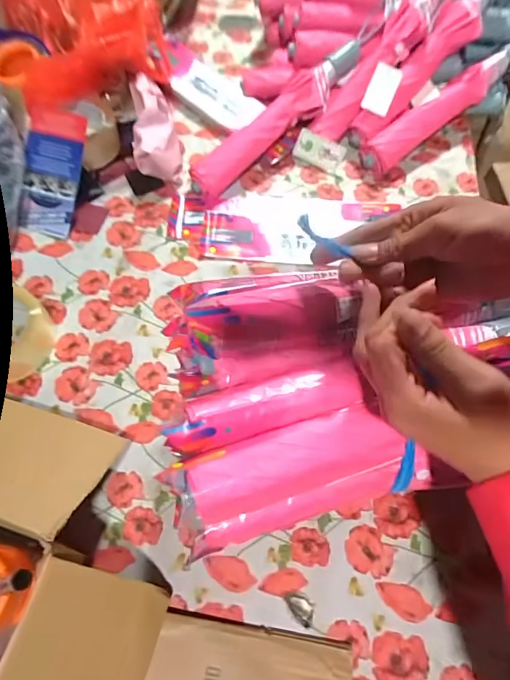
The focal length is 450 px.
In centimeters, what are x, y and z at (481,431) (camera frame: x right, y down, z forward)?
(13.0, 5.3, 26.1)

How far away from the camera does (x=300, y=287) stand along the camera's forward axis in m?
0.38

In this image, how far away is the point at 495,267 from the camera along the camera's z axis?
31.7 cm

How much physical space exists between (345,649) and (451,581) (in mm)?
127

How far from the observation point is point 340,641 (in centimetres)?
43.0

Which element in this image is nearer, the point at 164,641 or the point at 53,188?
the point at 164,641

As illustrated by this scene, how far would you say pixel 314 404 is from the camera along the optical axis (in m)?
0.36

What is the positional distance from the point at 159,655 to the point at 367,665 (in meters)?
0.19

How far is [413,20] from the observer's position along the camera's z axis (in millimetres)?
673

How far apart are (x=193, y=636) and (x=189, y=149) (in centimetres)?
66.1

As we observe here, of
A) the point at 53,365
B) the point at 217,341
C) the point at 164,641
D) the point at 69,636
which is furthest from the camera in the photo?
the point at 53,365

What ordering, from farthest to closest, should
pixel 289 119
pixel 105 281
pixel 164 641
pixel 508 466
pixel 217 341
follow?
pixel 289 119
pixel 105 281
pixel 164 641
pixel 217 341
pixel 508 466

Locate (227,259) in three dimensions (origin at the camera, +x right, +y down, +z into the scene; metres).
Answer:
(-0.038, -0.110, 0.623)

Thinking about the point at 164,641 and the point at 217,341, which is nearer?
the point at 217,341

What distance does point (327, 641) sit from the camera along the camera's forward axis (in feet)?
1.41

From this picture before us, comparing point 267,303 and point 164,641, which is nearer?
point 267,303

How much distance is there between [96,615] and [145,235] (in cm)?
45.4

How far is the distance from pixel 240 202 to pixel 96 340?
0.28 metres

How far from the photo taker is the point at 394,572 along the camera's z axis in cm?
46.0

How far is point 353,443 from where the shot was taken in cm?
35.2

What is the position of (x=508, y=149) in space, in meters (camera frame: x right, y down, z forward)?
(1.038, -0.778, 1.858)

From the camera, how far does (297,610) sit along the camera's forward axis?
0.44m

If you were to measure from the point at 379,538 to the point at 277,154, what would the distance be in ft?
1.80
